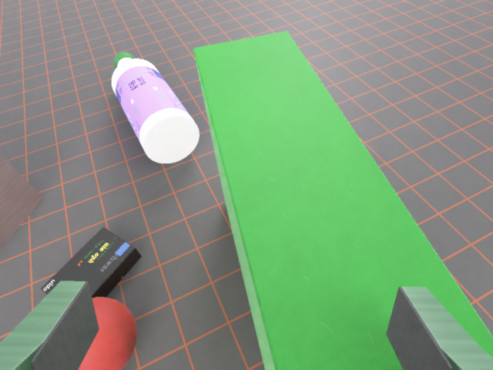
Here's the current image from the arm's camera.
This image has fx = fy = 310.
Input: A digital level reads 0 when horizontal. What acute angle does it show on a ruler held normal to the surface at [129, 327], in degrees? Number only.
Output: 14
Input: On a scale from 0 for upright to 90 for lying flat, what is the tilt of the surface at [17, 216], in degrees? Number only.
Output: 0
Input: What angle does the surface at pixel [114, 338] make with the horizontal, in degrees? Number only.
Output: 52
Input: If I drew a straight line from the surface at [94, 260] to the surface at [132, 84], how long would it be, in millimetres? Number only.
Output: 200
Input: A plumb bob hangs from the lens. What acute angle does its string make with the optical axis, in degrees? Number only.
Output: 38
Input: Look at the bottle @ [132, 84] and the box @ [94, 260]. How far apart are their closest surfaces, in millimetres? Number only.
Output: 87
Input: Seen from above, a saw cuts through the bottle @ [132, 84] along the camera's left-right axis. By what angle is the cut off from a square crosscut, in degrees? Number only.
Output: 25
